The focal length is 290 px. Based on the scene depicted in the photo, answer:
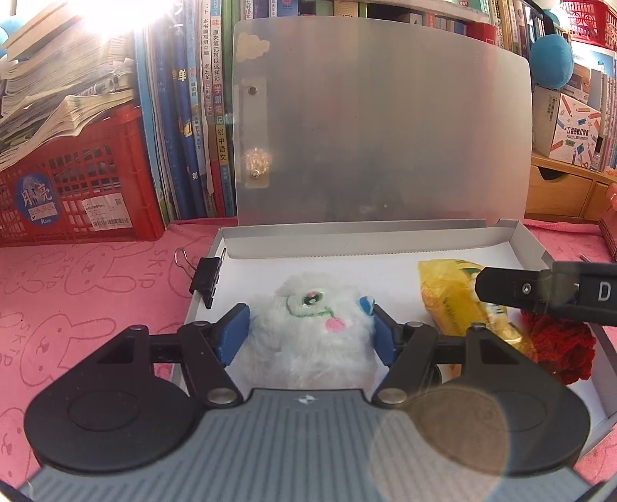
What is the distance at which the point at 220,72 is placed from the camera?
0.729ft

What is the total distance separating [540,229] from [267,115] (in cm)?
36.6

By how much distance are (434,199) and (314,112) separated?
0.478 ft

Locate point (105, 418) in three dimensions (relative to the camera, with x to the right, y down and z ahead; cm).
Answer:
(-4.4, 3.8, 4.2)

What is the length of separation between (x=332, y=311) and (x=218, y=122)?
207 millimetres

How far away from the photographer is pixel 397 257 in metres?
0.249

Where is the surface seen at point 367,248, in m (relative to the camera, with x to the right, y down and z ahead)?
(0.052, 0.006, 0.249)

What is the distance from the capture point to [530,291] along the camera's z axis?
0.105 m

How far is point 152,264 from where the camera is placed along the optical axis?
24.4 cm

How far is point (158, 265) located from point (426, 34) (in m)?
0.337

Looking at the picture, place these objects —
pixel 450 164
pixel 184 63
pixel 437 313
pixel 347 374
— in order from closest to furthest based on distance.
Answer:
1. pixel 347 374
2. pixel 437 313
3. pixel 184 63
4. pixel 450 164

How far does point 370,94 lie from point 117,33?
241mm

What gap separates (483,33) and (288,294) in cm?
31.8

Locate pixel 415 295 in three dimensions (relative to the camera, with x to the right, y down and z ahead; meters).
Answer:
(0.084, 0.042, 0.212)

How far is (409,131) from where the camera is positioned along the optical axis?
24.6cm

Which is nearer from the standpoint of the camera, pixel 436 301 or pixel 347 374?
pixel 347 374

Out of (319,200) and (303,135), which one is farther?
(319,200)

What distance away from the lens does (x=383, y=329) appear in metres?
0.113

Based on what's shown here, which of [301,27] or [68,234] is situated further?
[68,234]

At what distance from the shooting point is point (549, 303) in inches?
3.75

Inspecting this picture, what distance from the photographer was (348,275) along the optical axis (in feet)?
0.764

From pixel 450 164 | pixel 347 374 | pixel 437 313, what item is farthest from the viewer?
pixel 450 164

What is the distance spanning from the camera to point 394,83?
228 millimetres
